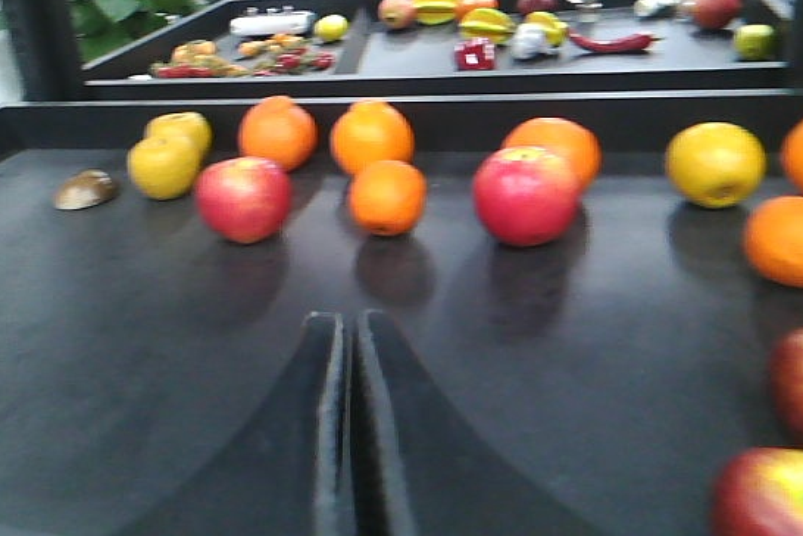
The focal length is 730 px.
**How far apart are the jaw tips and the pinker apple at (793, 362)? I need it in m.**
0.391

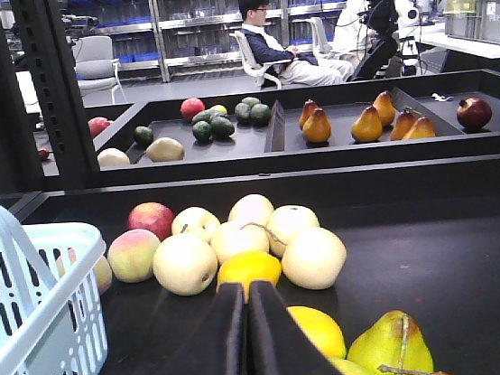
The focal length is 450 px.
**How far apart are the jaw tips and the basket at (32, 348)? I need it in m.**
0.290

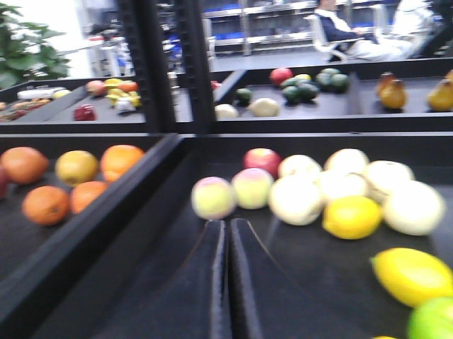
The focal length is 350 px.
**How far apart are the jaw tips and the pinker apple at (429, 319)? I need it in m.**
0.308

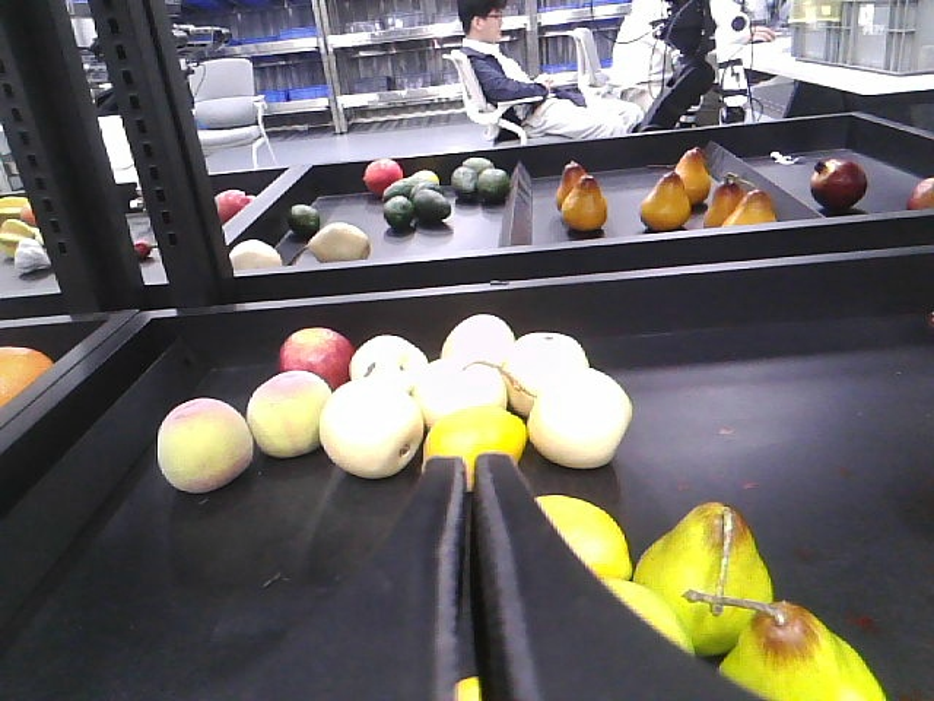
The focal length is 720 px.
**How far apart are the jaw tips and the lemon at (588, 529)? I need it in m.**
0.341

